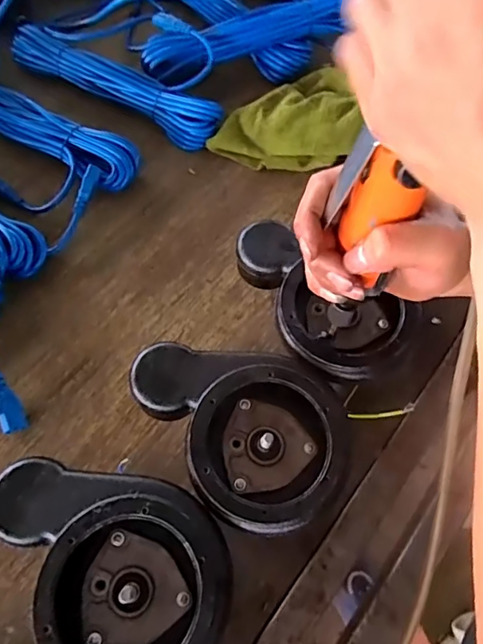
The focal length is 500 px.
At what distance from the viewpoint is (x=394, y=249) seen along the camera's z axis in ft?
0.83

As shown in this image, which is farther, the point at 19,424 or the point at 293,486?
the point at 19,424

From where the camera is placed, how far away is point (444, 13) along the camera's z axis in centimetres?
15.3

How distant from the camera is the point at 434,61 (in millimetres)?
161

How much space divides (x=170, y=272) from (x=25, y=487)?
34.3 centimetres

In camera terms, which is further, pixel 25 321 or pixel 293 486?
pixel 25 321

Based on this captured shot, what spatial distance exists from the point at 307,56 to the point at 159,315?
48.8 centimetres

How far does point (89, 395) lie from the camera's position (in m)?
0.55

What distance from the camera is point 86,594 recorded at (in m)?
0.33

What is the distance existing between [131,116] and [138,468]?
19.68 inches

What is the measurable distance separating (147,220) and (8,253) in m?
0.17

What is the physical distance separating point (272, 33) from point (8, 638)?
2.690 ft

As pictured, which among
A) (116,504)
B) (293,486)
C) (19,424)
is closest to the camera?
(116,504)

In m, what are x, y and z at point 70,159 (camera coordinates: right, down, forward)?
(-0.227, -0.216, 0.661)

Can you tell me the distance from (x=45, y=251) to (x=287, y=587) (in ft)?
1.50

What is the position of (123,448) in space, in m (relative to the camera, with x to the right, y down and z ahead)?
(-0.123, 0.132, 0.527)

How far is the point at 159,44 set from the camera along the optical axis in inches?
29.53

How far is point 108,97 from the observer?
28.98 inches

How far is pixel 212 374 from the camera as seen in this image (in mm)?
372

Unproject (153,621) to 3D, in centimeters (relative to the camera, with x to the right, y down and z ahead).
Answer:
(-5.5, 18.7, 31.8)

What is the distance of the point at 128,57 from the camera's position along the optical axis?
76.2 cm

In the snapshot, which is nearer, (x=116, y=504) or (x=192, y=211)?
(x=116, y=504)

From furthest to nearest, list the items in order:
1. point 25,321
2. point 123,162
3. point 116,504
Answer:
point 123,162 → point 25,321 → point 116,504
